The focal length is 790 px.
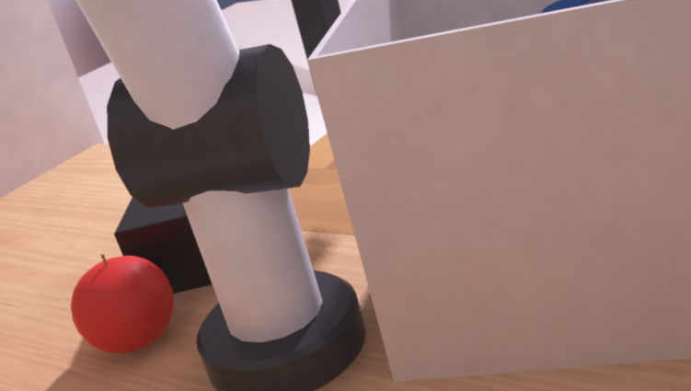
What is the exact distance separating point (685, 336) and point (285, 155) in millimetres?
259

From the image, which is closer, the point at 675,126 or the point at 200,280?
the point at 675,126

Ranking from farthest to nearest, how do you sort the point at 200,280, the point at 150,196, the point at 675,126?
the point at 200,280 → the point at 150,196 → the point at 675,126

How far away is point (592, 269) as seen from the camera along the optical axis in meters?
0.450

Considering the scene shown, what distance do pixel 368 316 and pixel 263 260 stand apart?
0.120m

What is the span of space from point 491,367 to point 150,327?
0.262 metres

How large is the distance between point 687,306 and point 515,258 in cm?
10.2

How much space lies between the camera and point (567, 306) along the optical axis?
18.29 inches

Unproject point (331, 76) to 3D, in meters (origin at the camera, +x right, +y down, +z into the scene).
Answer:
(-0.007, -0.064, 0.425)

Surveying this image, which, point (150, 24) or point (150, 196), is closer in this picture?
point (150, 24)

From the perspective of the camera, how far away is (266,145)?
45.0 centimetres

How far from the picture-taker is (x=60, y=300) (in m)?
0.737

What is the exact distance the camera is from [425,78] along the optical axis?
0.417 m

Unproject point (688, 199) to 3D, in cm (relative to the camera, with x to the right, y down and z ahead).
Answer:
(18.4, 0.2, 42.1)

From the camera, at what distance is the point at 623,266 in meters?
0.446

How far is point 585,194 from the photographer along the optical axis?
1.412 ft

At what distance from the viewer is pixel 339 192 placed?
80.3 centimetres

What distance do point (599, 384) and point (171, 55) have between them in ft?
1.018

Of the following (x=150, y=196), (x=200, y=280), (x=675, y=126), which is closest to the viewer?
(x=675, y=126)

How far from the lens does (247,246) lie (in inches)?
19.62

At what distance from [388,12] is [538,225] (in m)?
0.278

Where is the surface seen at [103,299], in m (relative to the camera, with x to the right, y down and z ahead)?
(-0.179, 0.077, 0.586)

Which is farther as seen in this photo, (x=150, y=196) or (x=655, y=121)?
(x=150, y=196)
